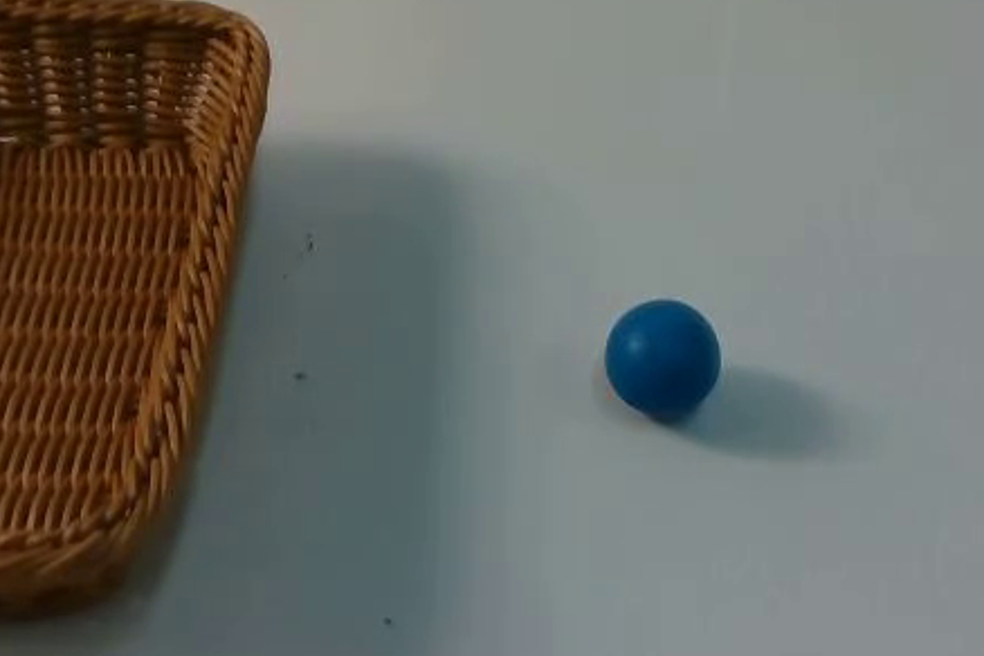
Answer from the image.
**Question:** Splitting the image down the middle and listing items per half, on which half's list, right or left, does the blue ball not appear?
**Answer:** Left.

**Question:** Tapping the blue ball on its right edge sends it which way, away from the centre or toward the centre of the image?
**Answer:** Toward the centre.

